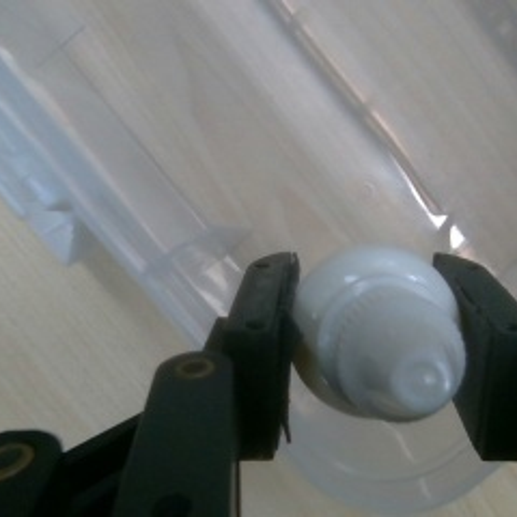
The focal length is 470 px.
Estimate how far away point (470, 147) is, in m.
0.222
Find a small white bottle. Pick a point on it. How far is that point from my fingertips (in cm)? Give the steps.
Where the fingertips would meet: at (355, 285), depth ≈ 11.2 cm
Small white bottle: at (380, 360), depth ≈ 7.1 cm
Forward = object depth − fingertip depth = 7.1 − 11.2 = -4.1 cm
Right of the fingertips ≈ 0.1 cm
Down from the fingertips ≈ 0.9 cm
Distance = √(forward² + right² + down²) = √((-4.1)² + 0.1² + 0.9²) = 4.2 cm
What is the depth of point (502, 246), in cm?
22.6
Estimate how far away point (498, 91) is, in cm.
22.1
